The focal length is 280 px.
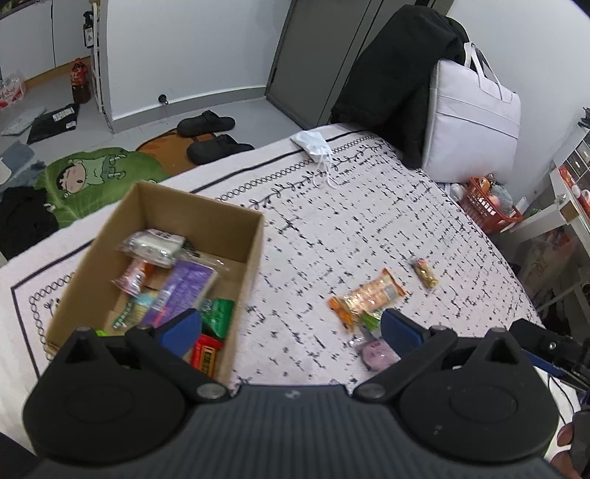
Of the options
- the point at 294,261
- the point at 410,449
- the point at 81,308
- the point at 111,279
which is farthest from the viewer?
the point at 294,261

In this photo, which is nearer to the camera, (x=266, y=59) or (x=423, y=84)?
(x=423, y=84)

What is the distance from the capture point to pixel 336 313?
344mm

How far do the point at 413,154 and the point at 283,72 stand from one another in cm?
119.1

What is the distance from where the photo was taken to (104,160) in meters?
0.95

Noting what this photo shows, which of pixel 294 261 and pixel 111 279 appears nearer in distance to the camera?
pixel 111 279

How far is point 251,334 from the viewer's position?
1.005 ft

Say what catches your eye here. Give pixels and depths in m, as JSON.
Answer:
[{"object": "door", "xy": [306, 63], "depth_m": 1.220}, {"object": "white wall", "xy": [177, 55], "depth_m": 0.978}, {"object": "cardboard box", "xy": [207, 228], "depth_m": 0.311}]

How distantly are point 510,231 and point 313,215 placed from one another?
0.60 meters

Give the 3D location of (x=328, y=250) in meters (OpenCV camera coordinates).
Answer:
(0.054, 0.007, 0.397)

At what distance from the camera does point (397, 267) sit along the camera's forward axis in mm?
408

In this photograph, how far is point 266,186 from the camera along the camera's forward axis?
435 millimetres

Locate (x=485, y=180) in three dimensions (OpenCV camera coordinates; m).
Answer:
(0.496, -0.167, 0.560)

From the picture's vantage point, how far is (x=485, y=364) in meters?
0.06

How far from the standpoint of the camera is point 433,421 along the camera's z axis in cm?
4.5

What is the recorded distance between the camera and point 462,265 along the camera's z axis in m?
0.45

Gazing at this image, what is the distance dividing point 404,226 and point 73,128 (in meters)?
1.55

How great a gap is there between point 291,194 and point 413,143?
31.5 centimetres
